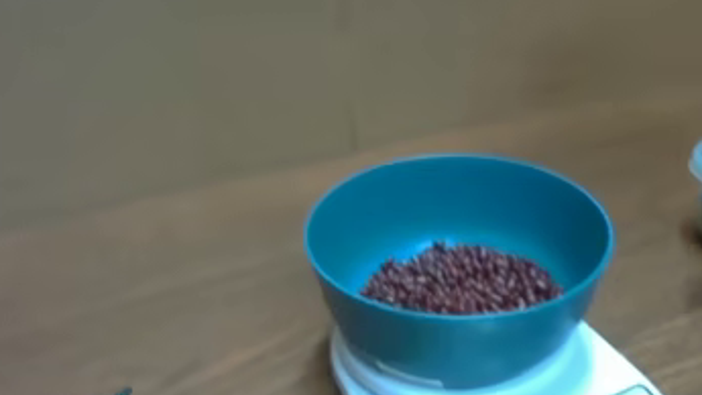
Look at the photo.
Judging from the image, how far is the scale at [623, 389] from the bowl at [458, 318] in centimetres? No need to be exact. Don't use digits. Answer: Thirteen centimetres.
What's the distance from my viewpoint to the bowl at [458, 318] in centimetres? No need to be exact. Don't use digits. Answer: Twenty-eight centimetres.
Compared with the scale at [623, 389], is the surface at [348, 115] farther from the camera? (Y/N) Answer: Y.
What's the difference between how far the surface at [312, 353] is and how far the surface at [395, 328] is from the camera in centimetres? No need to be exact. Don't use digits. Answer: Thirteen centimetres.
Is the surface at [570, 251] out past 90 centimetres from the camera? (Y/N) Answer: N.
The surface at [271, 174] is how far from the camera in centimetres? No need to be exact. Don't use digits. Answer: Sixty-seven centimetres.
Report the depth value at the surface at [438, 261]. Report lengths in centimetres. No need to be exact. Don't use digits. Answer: Forty-one centimetres.
